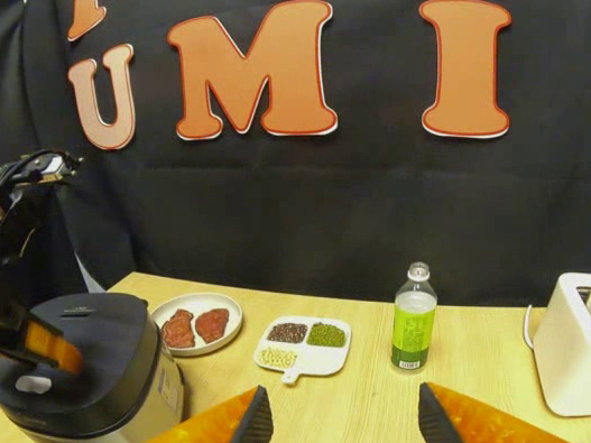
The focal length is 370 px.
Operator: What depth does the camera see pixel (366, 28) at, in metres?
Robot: roughly 0.551 metres
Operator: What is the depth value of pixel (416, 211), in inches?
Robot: roughly 25.8 inches
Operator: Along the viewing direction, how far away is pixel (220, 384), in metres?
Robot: roughly 0.516 metres
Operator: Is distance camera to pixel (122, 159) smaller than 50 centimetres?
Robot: no
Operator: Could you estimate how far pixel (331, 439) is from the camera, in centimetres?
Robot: roughly 38.6 centimetres
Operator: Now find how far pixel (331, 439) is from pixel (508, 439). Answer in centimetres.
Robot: roughly 39.1 centimetres
